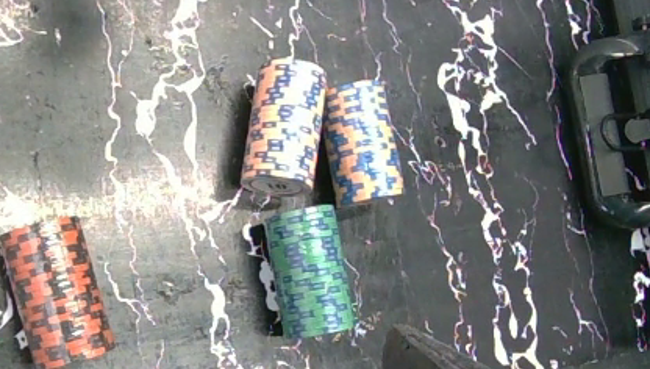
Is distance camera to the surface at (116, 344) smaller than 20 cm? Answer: no
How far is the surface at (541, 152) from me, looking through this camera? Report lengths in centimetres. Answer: 51.7
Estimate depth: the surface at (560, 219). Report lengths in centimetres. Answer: 51.3
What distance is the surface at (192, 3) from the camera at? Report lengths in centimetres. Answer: 39.7
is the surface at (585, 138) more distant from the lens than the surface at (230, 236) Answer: yes
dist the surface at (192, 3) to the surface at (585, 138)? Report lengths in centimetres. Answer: 29.3
